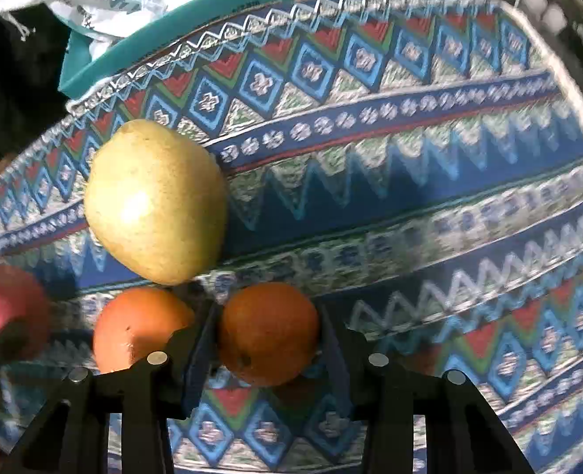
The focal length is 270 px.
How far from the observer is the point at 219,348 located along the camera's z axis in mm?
100

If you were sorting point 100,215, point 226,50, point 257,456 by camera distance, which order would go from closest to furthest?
point 100,215, point 257,456, point 226,50

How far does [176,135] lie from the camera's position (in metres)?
0.110

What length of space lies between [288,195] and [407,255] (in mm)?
72

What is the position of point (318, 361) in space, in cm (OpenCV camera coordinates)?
(1.5, 6.4, 13.0)

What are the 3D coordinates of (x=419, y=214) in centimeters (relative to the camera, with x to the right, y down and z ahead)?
(6.9, -1.2, 13.5)

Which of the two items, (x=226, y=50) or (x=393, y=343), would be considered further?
(x=226, y=50)

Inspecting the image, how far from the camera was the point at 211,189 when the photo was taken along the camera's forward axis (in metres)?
0.115

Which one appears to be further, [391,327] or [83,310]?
[83,310]

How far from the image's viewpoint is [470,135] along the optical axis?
0.438ft

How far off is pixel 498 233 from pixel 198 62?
0.716 ft

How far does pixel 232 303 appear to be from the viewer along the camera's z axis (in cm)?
10.4

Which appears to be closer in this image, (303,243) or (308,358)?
(308,358)

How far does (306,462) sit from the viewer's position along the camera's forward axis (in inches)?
4.44

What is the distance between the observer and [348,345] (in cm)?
8.4

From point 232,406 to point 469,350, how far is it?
5.35 inches

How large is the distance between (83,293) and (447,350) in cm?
24.1

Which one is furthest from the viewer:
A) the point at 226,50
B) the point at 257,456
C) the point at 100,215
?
the point at 226,50

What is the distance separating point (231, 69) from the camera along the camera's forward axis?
0.505ft

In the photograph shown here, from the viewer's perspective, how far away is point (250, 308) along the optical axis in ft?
0.325

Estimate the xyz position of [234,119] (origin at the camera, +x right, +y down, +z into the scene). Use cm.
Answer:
(-3.5, -7.4, 15.7)

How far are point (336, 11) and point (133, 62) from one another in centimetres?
27.3

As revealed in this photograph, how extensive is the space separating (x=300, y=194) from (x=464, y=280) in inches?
4.03
